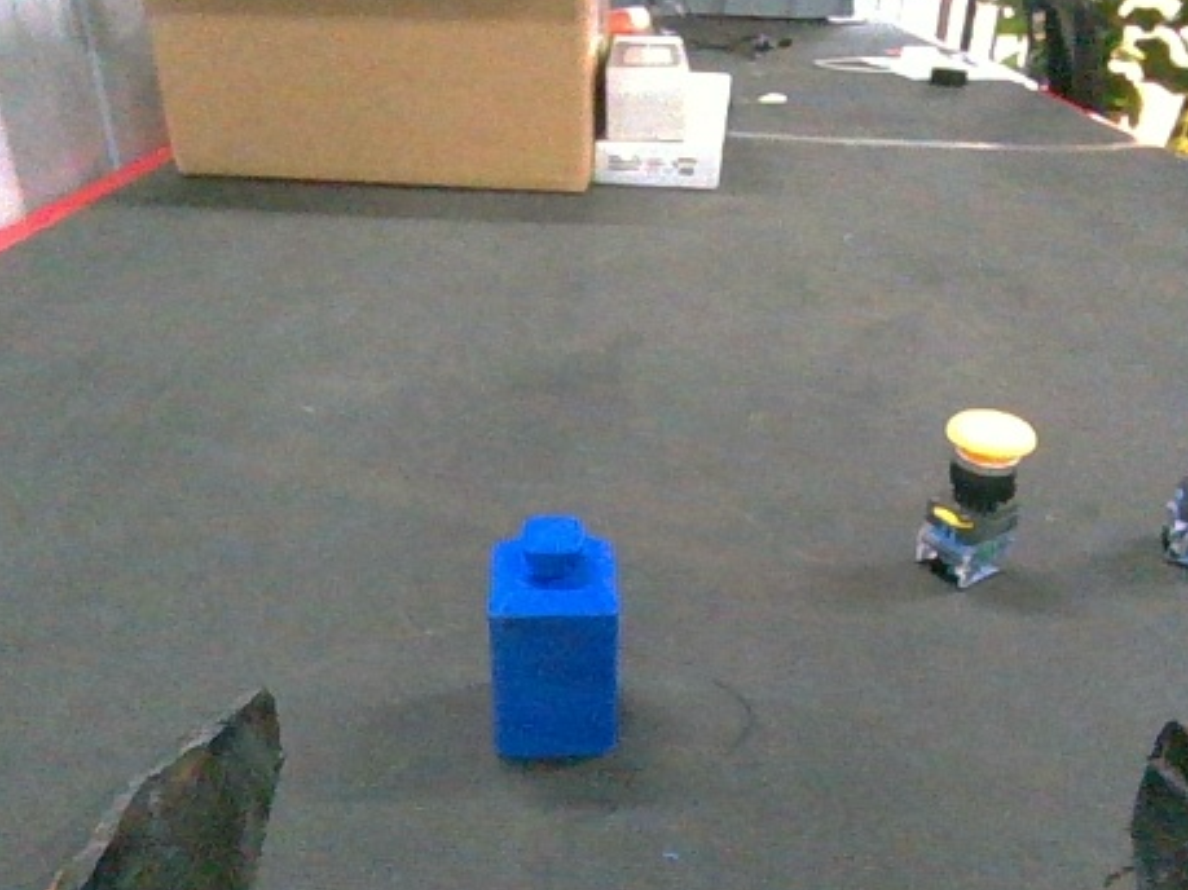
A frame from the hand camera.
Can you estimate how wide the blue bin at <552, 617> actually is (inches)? 1.8 in or so.
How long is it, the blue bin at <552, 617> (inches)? Roughly 3.7 in at its longest.
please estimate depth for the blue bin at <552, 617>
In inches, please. That's 14.5 in.
